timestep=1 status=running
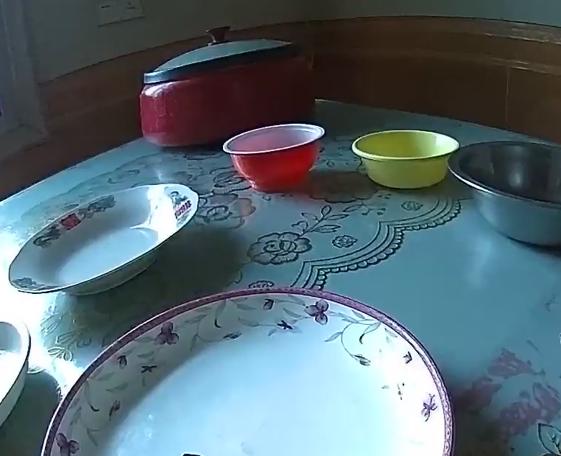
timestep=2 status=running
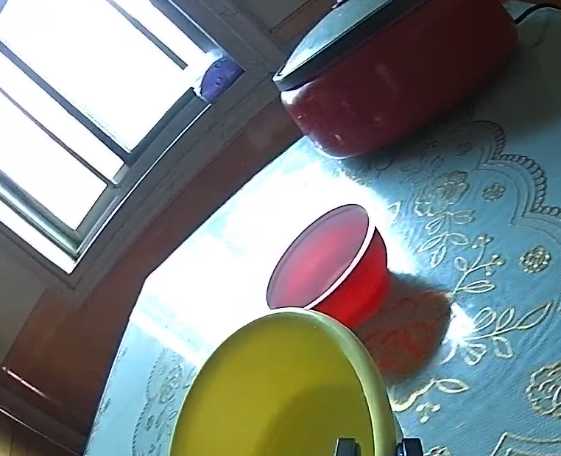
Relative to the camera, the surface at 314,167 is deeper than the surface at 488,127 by 280 mm.
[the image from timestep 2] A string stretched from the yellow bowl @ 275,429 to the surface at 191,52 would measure 1531 mm.
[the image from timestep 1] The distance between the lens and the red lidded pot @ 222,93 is 717 mm.
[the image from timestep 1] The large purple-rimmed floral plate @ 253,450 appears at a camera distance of 202 mm.
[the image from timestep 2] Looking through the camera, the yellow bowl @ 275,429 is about 183 mm away.
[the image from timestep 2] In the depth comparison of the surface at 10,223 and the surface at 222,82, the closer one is the surface at 222,82.
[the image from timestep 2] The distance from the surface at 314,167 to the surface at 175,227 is 1147 mm.
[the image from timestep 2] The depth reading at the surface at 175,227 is 1739 mm.
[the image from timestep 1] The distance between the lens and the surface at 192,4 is 1520 mm.
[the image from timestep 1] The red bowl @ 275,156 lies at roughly 486 mm from the camera.
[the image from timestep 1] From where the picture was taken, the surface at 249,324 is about 282 mm away.
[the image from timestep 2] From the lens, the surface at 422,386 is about 257 mm away.
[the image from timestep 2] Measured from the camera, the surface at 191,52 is 1499 mm away.
